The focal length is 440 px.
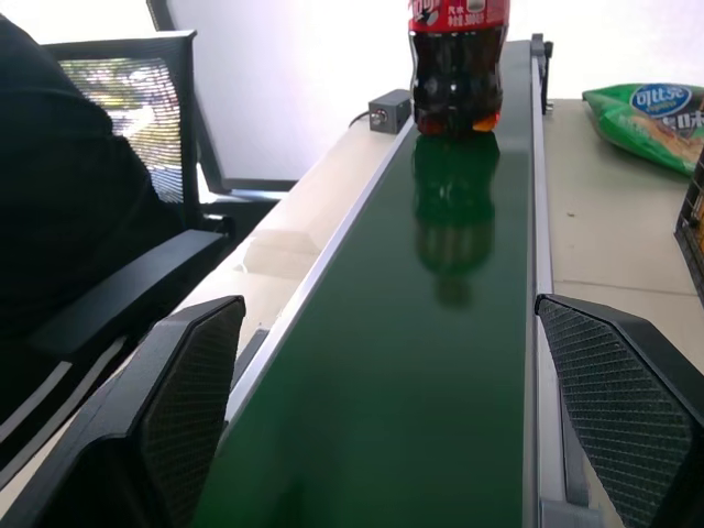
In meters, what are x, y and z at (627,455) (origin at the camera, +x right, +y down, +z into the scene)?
(0.045, 0.031, 0.070)

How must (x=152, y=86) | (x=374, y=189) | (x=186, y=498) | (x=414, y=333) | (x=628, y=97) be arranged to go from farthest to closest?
(x=152, y=86) → (x=628, y=97) → (x=374, y=189) → (x=414, y=333) → (x=186, y=498)

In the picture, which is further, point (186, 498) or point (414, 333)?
point (414, 333)

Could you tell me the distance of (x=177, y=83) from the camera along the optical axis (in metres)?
0.682

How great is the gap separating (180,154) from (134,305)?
1.037 ft

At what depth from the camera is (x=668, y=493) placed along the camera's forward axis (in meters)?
0.061

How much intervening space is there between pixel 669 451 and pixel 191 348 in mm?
74

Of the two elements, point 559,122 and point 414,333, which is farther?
point 559,122

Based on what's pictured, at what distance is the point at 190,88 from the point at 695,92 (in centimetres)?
66.2

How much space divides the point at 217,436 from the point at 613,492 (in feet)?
0.241

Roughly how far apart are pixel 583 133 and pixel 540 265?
0.335 m

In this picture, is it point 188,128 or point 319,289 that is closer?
point 319,289

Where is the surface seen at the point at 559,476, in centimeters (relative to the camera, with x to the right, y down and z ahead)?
(5.0, 5.1, 10.3)

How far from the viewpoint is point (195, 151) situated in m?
0.722

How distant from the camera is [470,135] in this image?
0.288m

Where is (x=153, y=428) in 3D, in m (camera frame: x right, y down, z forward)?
(-0.028, 0.023, 0.060)

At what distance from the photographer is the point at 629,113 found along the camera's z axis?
1.212ft

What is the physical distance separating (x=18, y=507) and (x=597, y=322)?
92 mm

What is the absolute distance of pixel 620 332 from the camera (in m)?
0.073

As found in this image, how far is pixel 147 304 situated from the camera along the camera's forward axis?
0.527 meters

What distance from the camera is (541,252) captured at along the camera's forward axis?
0.585 ft

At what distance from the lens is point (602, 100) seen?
16.84 inches

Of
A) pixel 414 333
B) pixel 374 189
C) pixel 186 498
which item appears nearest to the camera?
pixel 186 498
